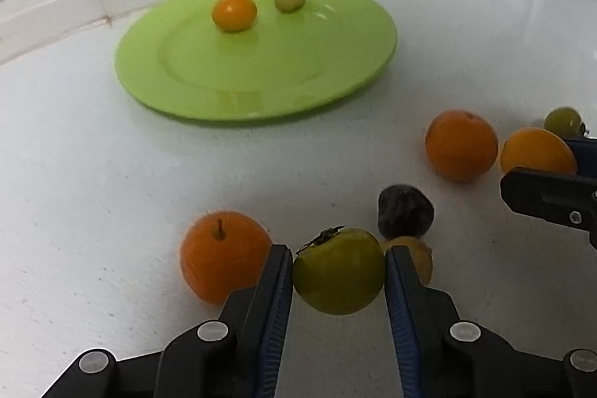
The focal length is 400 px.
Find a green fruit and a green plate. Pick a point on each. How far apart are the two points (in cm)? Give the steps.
Green fruit: at (341, 272), depth ≈ 10.9 cm
Green plate: at (301, 60), depth ≈ 28.8 cm
Difference in the image plane ≈ 10.6 cm
Depth difference = 28.8 − 10.9 = 17.9 cm
Total distance = √(difference in the image plane² + depth difference²) = √(10.6² + 17.9²) = 20.8 cm
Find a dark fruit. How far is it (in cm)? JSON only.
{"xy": [406, 211], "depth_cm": 17.7}
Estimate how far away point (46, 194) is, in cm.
19.6
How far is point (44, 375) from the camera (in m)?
0.12
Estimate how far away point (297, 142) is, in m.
0.23
